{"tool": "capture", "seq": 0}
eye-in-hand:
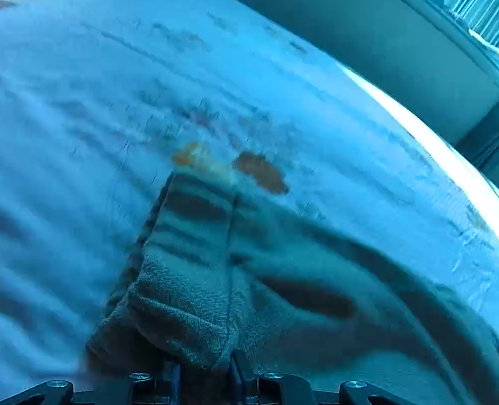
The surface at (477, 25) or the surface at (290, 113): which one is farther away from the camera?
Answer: The surface at (477, 25), I'd say.
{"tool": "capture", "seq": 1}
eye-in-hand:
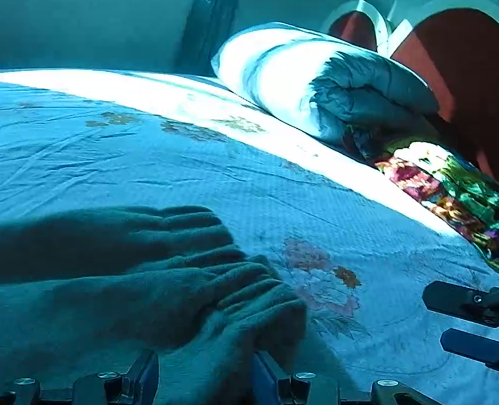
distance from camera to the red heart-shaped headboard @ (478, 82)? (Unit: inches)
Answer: I'd say 40.3 in.
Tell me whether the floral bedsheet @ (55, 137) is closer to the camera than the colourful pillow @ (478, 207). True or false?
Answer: True
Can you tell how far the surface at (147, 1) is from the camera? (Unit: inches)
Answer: The surface at (147, 1) sits about 62.9 in away.
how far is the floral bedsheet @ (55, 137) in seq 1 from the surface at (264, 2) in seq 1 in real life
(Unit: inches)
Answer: Somewhere around 64.8 in.
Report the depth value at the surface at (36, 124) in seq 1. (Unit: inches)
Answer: 22.4 in, roughly.
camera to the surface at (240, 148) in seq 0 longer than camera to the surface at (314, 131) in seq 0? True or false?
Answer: False
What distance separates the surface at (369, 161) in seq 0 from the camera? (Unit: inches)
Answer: Somewhere near 21.3 in.
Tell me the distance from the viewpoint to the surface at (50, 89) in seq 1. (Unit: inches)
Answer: 31.6 in from the camera.
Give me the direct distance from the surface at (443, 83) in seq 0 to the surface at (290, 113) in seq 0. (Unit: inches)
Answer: Roughly 60.5 in in a straight line.
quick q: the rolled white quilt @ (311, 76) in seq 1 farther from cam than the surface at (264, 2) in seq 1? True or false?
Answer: False
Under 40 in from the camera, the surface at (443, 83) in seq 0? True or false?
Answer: False
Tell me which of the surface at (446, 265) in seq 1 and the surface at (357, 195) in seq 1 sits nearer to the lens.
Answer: It looks like the surface at (446, 265) in seq 1 is nearer.
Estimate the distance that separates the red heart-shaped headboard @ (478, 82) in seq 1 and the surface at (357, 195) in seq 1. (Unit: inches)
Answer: 30.8 in or so.
